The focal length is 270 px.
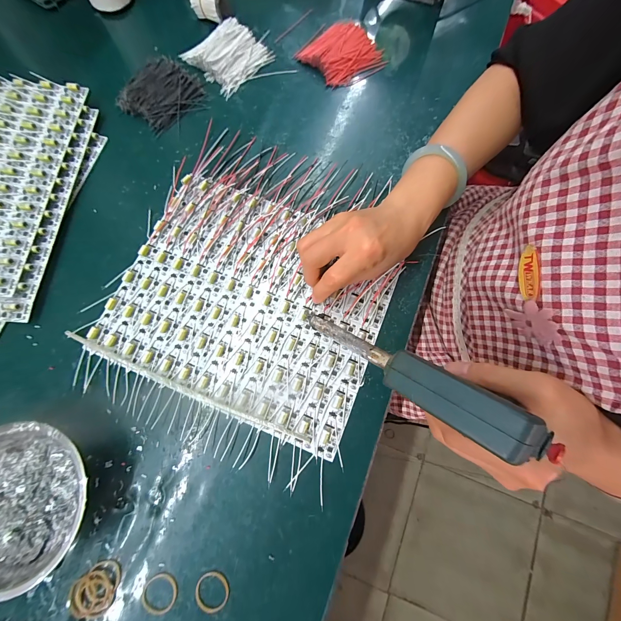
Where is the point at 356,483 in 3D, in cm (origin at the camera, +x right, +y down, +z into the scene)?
(4.5, 16.7, 25.6)

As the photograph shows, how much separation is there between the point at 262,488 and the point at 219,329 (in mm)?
163

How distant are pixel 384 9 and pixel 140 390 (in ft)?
2.122

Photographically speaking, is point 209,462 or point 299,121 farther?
point 299,121

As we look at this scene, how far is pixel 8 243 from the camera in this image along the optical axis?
289mm

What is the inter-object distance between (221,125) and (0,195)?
0.271 metres

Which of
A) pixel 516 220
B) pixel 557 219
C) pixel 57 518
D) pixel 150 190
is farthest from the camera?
pixel 150 190

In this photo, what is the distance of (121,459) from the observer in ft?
0.861

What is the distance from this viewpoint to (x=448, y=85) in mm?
365

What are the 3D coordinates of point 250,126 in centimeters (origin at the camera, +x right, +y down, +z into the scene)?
(-8.1, -24.9, 36.0)

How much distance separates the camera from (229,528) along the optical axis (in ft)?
0.810

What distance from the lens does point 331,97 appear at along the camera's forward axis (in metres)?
0.370

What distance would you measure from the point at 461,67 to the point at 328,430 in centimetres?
51.1

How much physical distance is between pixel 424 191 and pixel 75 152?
16.69 inches

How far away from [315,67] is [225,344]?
408 millimetres

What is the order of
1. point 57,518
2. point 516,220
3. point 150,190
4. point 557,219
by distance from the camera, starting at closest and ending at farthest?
point 557,219 < point 516,220 < point 57,518 < point 150,190

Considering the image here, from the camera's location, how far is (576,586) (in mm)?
837

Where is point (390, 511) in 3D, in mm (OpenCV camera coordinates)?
(270, 676, 893)

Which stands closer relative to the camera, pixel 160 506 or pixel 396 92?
pixel 160 506

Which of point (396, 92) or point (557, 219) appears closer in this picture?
point (557, 219)

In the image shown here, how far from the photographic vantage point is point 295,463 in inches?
10.18

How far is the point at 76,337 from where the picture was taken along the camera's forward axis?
0.929 ft

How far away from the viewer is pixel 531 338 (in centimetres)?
21.7
